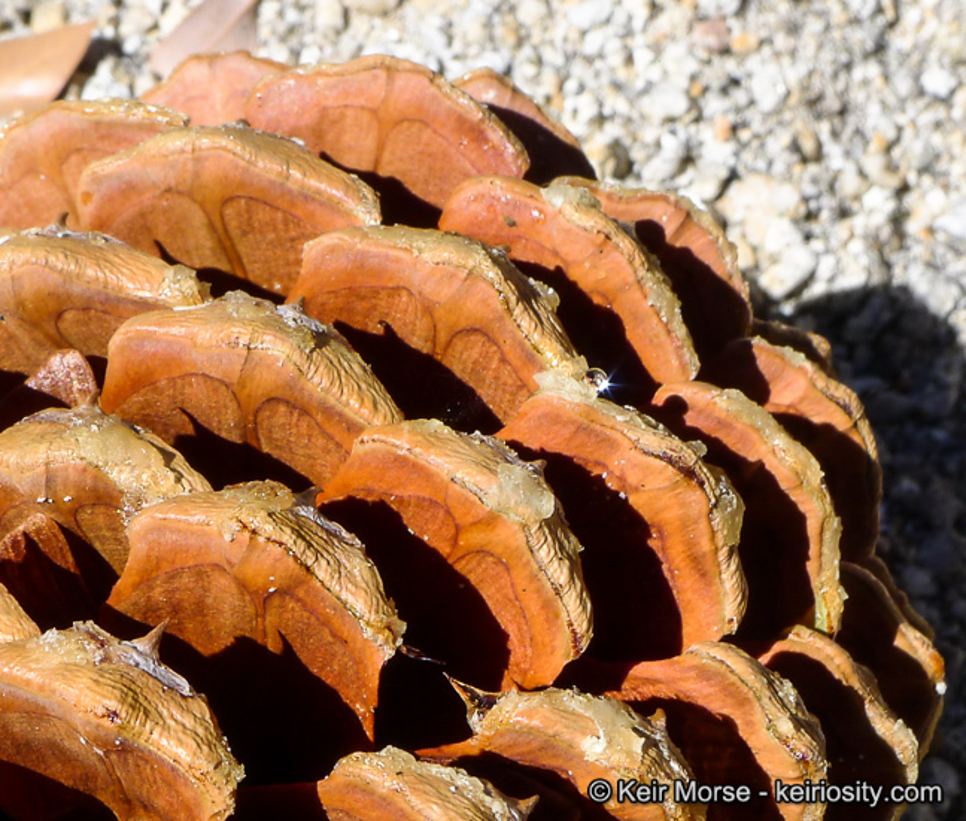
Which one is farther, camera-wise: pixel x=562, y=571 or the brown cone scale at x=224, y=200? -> Checking pixel x=562, y=571 against the brown cone scale at x=224, y=200, the farther from the camera turns out to be the brown cone scale at x=224, y=200.
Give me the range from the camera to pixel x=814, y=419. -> Relative to the camera, pixel x=814, y=419 sits at a depth of 16.0 cm.
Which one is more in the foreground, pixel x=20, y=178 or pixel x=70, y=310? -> Between pixel x=20, y=178 and pixel x=70, y=310, the one more in the foreground is pixel x=70, y=310.
